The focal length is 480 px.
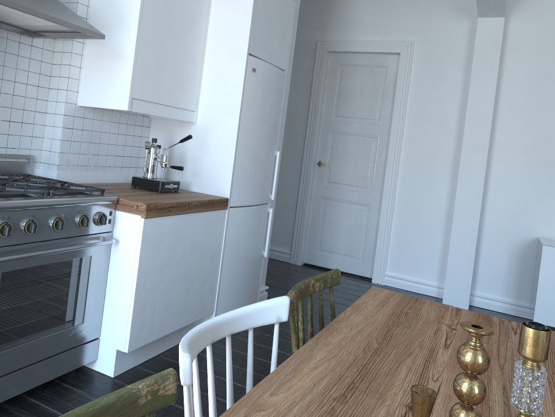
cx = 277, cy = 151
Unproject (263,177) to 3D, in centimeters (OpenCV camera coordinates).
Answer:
(-10, 18, 339)

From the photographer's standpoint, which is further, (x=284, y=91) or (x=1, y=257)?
(x=284, y=91)

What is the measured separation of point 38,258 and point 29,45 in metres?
1.22

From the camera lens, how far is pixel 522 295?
4.30 m

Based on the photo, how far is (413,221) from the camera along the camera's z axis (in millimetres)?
4735

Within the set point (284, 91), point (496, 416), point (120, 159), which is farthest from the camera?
point (284, 91)

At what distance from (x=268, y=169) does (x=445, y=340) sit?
214 cm

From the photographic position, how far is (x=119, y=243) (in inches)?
94.2

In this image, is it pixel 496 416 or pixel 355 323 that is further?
pixel 355 323

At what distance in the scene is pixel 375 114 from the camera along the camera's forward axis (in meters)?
5.01

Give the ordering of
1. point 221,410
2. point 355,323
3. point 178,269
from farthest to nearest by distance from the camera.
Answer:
point 178,269, point 221,410, point 355,323

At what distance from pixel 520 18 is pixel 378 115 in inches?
62.1

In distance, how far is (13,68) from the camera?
2530 millimetres

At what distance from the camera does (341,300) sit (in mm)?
4114

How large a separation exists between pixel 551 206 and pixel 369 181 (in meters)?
1.67

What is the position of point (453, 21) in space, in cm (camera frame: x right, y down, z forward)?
(173, -127, 467)

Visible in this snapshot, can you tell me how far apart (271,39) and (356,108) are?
2.01 m

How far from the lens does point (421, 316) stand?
1645mm

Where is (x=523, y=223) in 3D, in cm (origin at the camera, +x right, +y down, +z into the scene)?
(223, 65, 433)

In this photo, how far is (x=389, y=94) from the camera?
16.2 feet

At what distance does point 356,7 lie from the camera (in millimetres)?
5096

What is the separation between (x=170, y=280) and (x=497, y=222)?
10.5 ft
